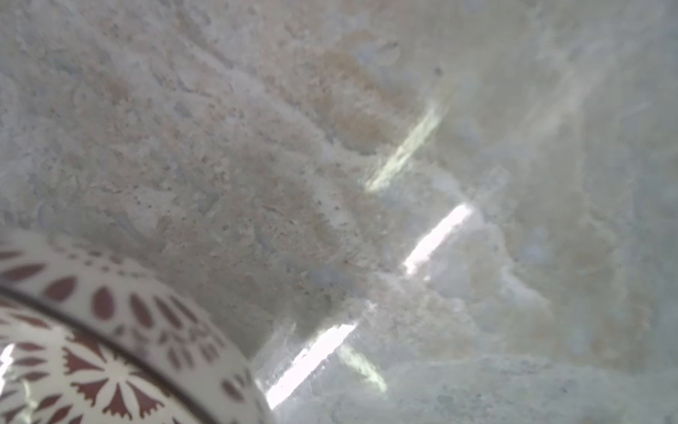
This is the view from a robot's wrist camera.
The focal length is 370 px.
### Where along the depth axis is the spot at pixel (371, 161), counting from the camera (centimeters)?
9.5 cm.

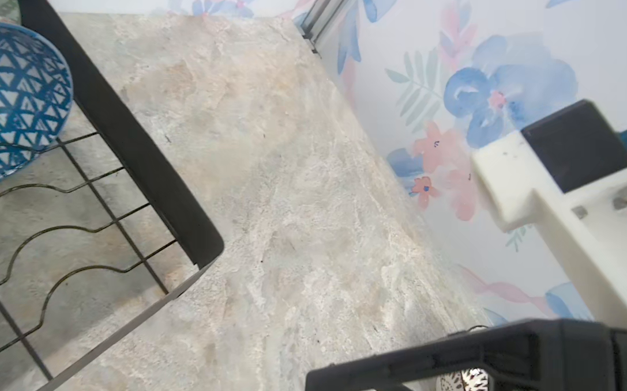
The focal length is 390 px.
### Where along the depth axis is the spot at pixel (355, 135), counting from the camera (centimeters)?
57.2 cm.

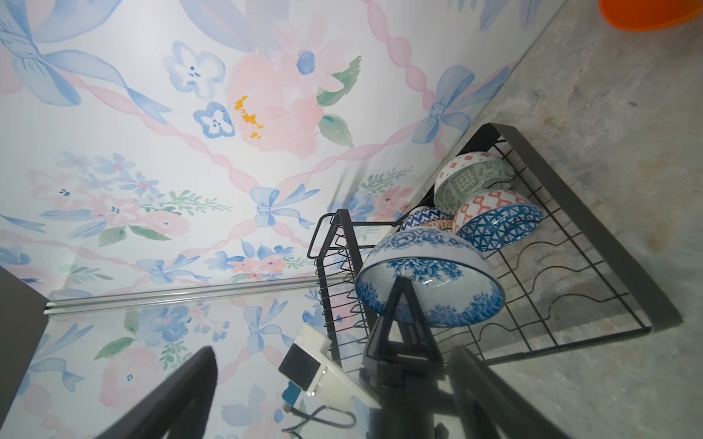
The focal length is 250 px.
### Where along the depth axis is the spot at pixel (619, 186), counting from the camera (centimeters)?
28.6 cm.

